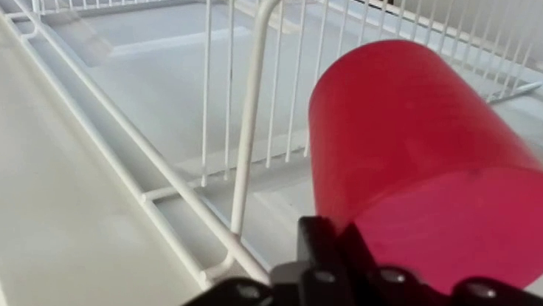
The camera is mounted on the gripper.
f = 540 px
### How far back from the lens is the surface at (273, 298)?
The depth is 12.0cm.

### Can you tell me which is farther away, the surface at (60, 7) or the surface at (181, 175)?
The surface at (60, 7) is farther.

### In this picture, how far from the camera is the surface at (23, 171)?
Depth: 30.2cm.

### Quick one: depth of the white panelled door near (51, 170)?
I'd estimate 30.5cm.

